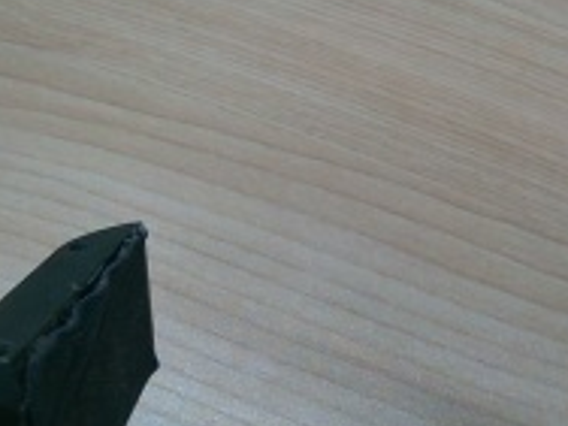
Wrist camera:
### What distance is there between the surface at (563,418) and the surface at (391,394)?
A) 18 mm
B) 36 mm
B

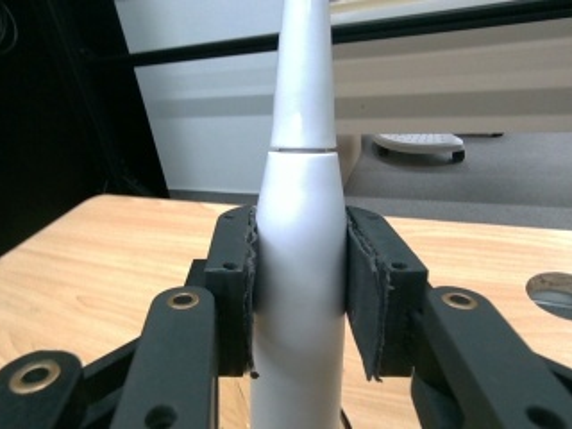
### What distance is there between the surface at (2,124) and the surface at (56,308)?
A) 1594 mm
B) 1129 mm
B

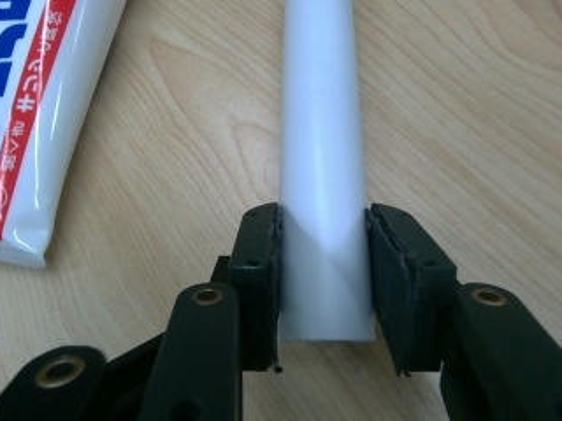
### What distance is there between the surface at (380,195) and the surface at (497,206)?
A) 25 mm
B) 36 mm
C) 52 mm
B

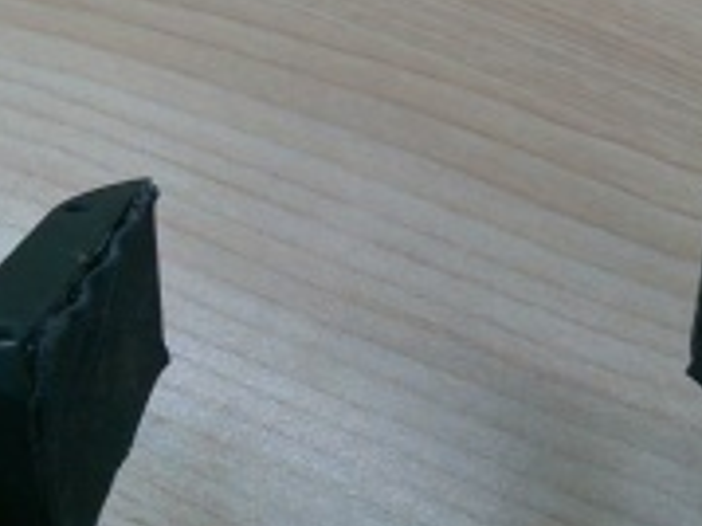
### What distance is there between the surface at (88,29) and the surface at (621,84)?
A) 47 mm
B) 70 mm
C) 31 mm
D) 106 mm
D

